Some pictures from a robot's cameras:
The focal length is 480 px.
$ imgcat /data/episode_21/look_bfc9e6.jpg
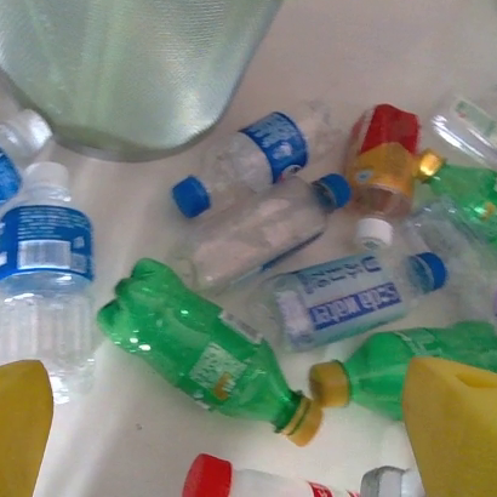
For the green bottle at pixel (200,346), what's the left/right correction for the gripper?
left by 1.4 cm
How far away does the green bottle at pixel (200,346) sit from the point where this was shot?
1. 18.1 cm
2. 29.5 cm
2
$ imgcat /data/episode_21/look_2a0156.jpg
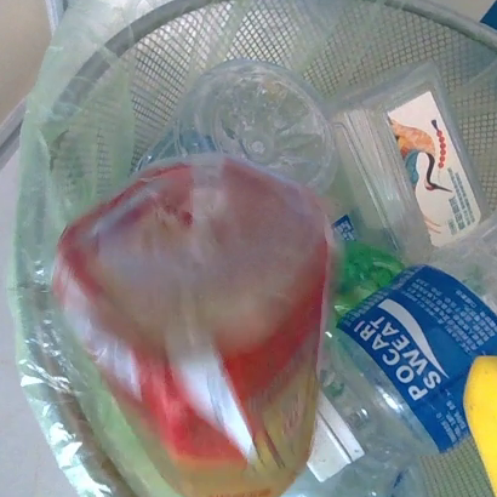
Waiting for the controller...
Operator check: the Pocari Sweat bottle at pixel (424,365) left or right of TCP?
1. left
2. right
2
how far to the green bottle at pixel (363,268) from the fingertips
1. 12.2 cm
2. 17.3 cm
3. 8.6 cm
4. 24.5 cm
2
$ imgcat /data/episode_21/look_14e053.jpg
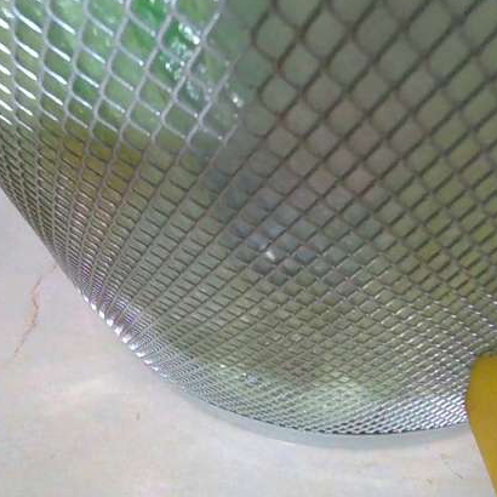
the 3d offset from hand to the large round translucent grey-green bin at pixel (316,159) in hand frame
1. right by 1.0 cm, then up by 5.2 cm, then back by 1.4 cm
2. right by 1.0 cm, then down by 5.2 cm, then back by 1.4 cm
1
